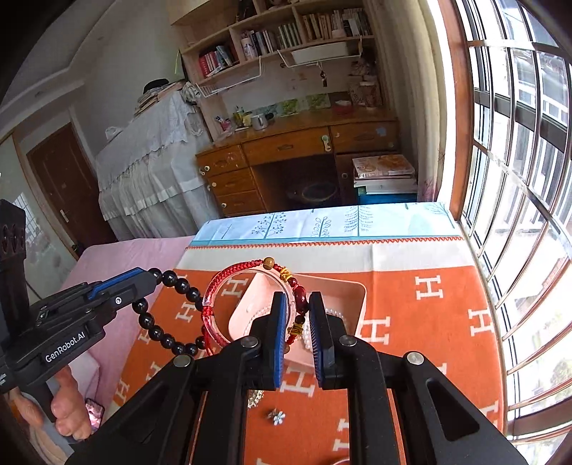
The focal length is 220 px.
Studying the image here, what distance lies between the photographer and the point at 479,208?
0.623 meters

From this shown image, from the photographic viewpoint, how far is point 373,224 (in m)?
0.443

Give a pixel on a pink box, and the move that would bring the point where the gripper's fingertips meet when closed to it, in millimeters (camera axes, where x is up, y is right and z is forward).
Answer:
(343, 290), offset (-29, 70, 187)

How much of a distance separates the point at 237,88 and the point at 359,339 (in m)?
1.791

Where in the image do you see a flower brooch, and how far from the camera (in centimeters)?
[277, 417], 21.3 centimeters

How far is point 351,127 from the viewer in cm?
94.0

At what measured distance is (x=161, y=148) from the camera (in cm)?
120.0

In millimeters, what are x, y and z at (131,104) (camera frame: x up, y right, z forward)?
(1203, -1396, 1173)

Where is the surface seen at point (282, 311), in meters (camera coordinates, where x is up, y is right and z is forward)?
(-0.032, -0.006, 0.106)

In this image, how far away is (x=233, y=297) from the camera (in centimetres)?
39.5

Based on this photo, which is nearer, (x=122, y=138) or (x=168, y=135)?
(x=168, y=135)

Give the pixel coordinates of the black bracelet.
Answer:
(168, 315)

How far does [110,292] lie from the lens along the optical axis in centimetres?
10.9

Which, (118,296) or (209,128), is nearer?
(118,296)

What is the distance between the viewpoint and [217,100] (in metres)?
1.321

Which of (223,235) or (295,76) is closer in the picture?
(223,235)

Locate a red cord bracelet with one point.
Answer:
[228, 272]

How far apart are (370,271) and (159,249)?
893 millimetres

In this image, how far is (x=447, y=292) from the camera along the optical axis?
283 mm

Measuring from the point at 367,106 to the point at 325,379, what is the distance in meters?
1.335

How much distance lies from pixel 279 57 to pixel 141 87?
3.764ft
